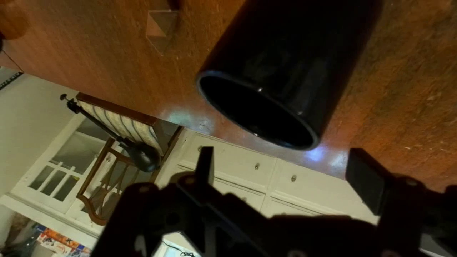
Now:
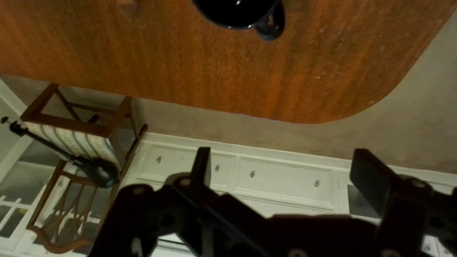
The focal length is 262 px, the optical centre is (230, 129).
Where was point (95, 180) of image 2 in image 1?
[137, 163]
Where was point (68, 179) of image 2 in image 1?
[114, 156]
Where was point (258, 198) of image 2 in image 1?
[297, 205]
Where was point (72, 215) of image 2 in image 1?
[116, 191]
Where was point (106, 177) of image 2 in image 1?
[147, 162]
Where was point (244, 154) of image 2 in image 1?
hidden
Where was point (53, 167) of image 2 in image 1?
[104, 141]
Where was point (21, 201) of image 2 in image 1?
[75, 169]
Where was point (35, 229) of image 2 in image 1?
[83, 199]
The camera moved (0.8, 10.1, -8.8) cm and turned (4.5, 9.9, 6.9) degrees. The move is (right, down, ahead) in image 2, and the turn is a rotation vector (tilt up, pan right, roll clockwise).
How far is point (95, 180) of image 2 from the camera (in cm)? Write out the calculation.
In image 1: (137, 163)
Lens distortion: small
Without the rotation = (137, 163) rotated by (-4.5, -9.9, -6.9) degrees = (87, 203)
Parallax in y = 203 − 180 = 23 px
Pixels from centre = 203 − 129 = 74 px
Depth = (focal length × move down − pixels from centre × move ahead) / parallax = (262 × 10.1 − 74 × (-8.8)) / 23 = (2646.2 − (-651.2)) / 23 = 3297.4 / 23 = 143.4 cm
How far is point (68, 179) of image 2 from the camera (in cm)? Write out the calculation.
In image 1: (114, 156)
Lens distortion: small
Without the rotation = (114, 156) rotated by (-4.5, -9.9, -6.9) degrees = (59, 199)
Parallax in y = 199 − 179 = 20 px
Pixels from centre = 199 − 129 = 70 px
Depth = (focal length × move down − pixels from centre × move ahead) / parallax = (262 × 10.1 − 70 × (-8.8)) / 20 = (2646.2 − (-616)) / 20 = 3262.2 / 20 = 163.1 cm
